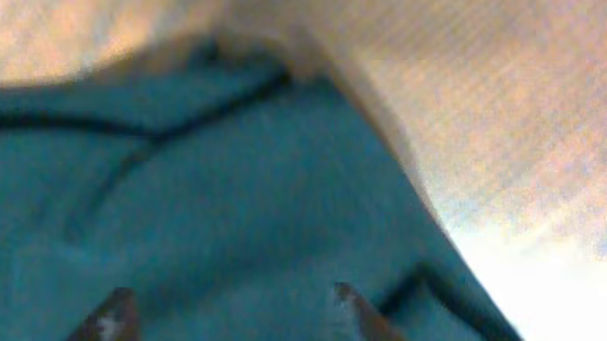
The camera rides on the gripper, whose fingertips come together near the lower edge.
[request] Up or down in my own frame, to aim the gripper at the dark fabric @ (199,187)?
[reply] Down.
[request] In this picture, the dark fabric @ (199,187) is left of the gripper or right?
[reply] Left.
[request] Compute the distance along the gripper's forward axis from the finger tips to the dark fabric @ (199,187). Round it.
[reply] 12 centimeters.
